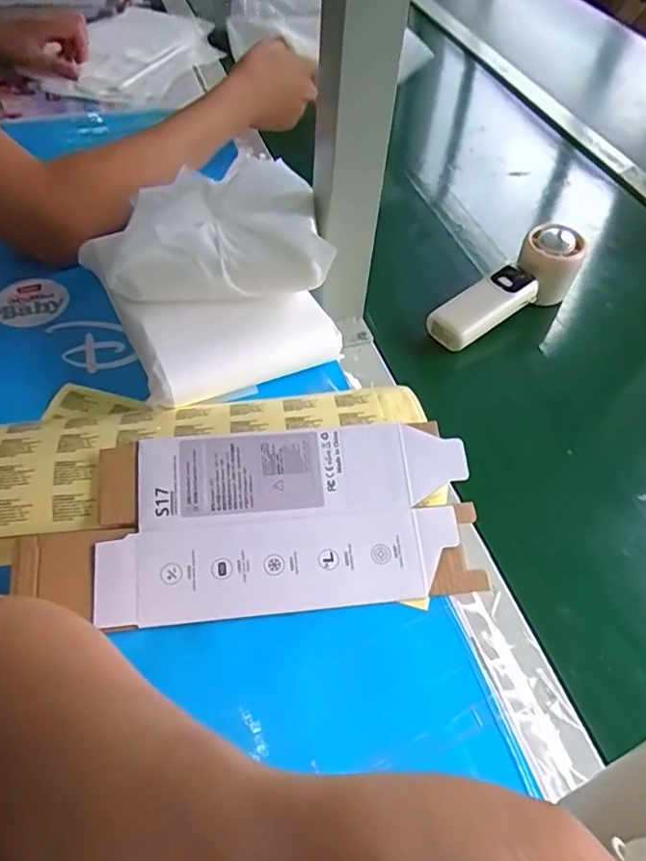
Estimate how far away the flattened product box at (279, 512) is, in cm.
35.2
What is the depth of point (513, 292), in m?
0.484
